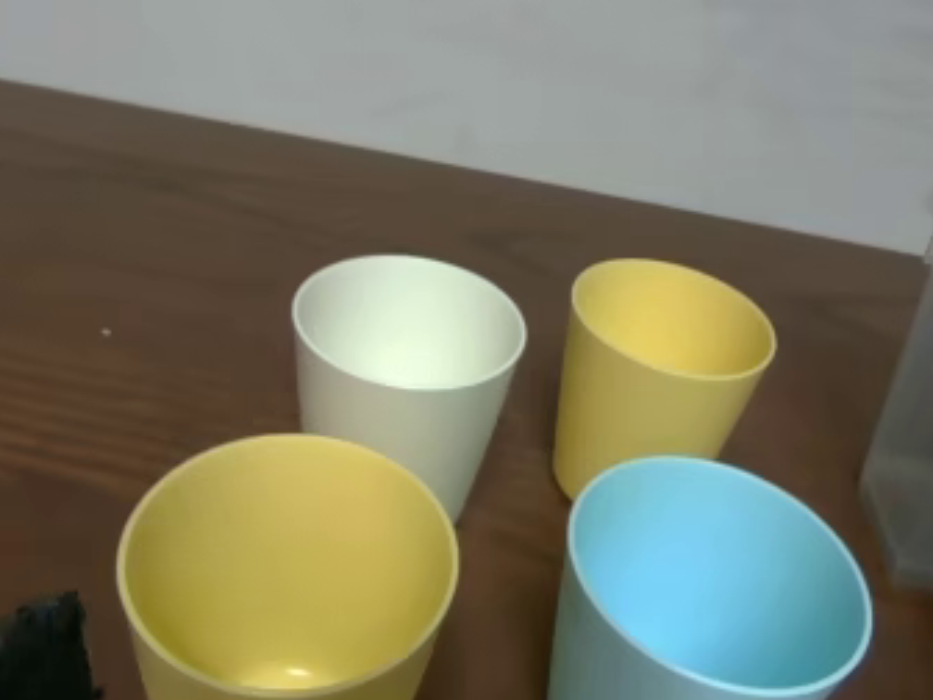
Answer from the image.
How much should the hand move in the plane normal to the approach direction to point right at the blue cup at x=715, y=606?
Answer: 64 millimeters to the right, 126 millimeters down
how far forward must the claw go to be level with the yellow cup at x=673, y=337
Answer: 247 millimeters
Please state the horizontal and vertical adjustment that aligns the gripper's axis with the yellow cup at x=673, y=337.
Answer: 68 millimeters to the right, 93 millimeters down
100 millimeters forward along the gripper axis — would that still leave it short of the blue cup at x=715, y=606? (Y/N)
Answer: Y
